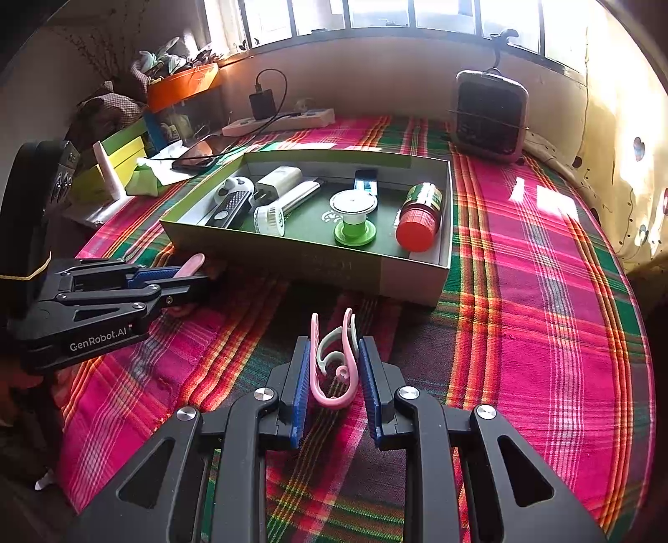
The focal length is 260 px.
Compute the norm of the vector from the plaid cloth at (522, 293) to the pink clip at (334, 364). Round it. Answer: I'd say 14 cm.
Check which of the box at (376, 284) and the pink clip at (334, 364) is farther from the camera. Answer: That would be the box.
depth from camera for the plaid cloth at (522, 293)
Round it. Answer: Somewhere near 15 cm.
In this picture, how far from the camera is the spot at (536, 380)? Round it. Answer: About 11 cm.
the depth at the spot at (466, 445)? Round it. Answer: The depth is 6 cm.
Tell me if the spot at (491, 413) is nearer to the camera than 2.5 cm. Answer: nope
